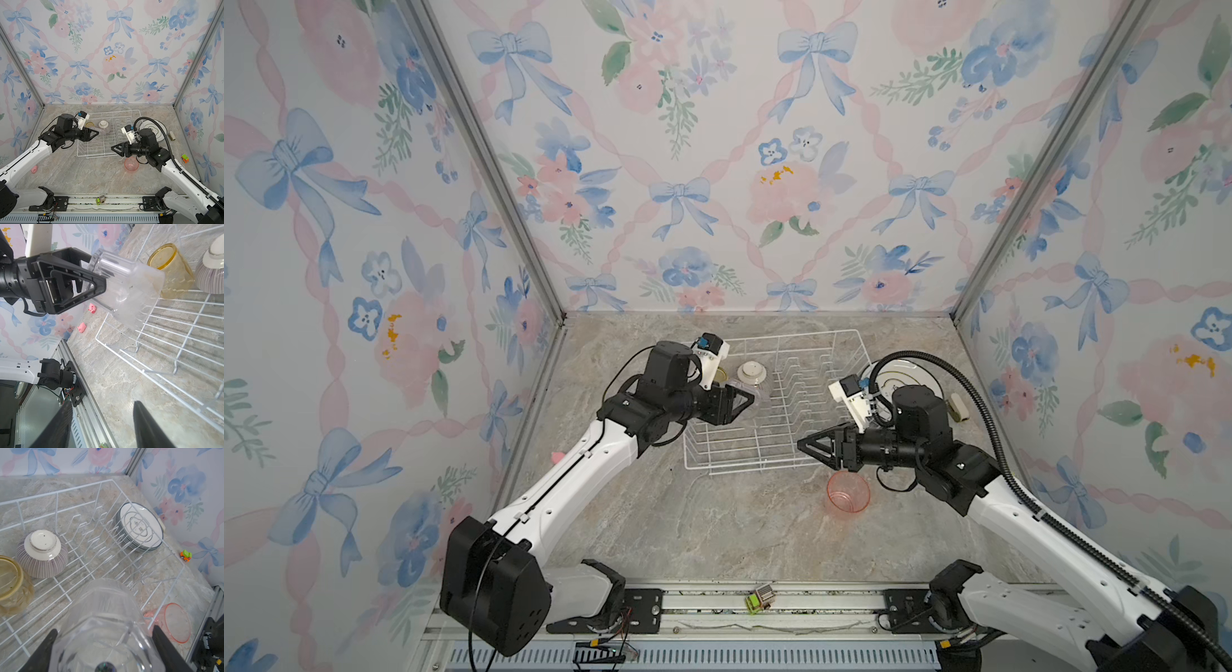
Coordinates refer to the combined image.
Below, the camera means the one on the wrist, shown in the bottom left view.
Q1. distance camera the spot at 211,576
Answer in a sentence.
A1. From the lens, the spot at 211,576 is about 25.9 inches away.

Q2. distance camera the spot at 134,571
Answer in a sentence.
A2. From the lens, the spot at 134,571 is about 17.2 inches away.

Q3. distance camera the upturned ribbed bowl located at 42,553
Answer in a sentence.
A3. From the lens, the upturned ribbed bowl located at 42,553 is about 9.4 inches away.

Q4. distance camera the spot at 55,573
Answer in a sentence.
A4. From the lens, the spot at 55,573 is about 10.7 inches away.

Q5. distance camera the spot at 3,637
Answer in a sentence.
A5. From the lens, the spot at 3,637 is about 8.5 inches away.

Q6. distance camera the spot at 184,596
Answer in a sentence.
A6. From the lens, the spot at 184,596 is about 19.9 inches away.

